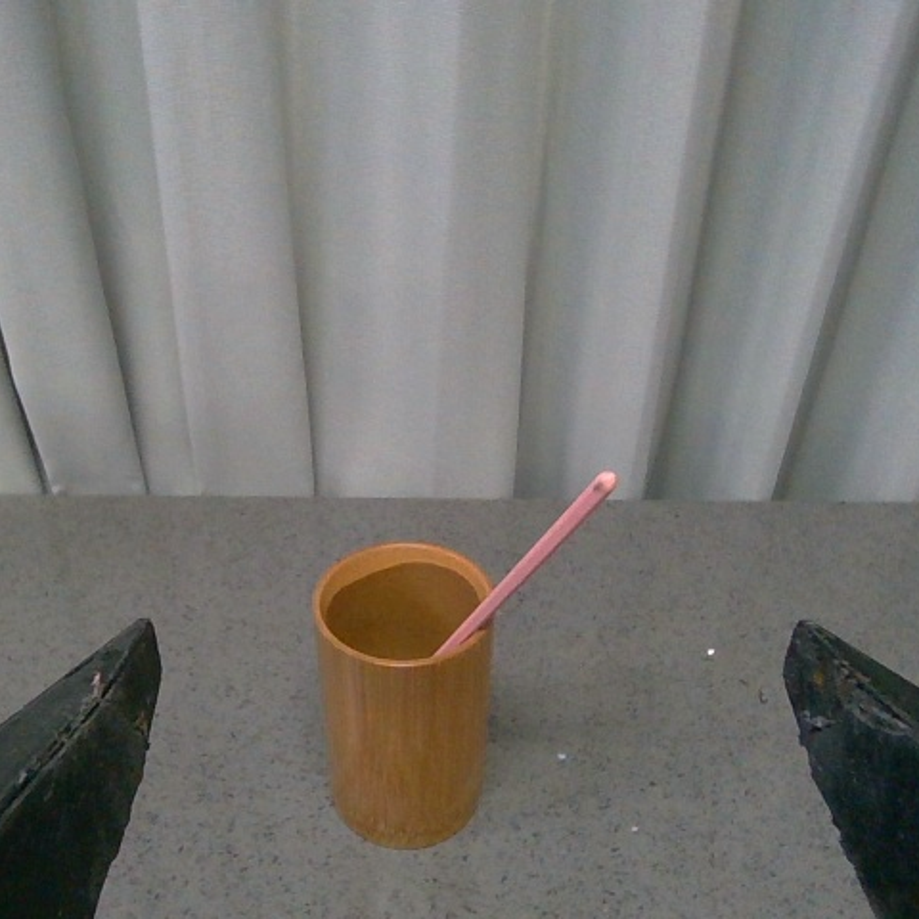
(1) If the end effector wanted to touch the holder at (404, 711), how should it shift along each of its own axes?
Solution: left 0.4cm; down 18.3cm; forward 15.4cm
